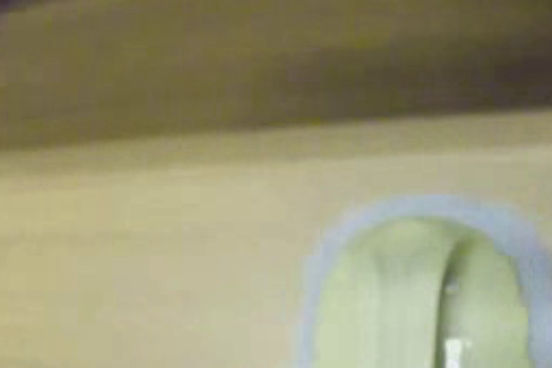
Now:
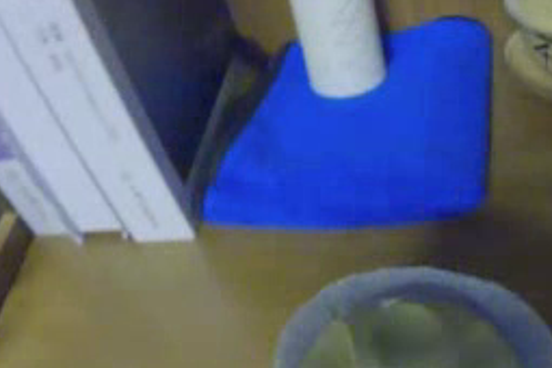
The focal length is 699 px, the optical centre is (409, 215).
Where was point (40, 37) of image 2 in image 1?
out of view
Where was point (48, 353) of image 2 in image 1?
out of view
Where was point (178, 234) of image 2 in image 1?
out of view
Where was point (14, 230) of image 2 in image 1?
out of view
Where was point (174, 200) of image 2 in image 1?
out of view
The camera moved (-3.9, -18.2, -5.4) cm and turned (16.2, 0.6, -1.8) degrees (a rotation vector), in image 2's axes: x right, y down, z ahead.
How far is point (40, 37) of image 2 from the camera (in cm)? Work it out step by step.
In image 1: out of view, so can't triangulate
Depth by eye ≈ 22.8 cm
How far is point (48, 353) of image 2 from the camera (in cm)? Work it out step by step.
In image 1: out of view, so can't triangulate
Depth by eye ≈ 28.4 cm
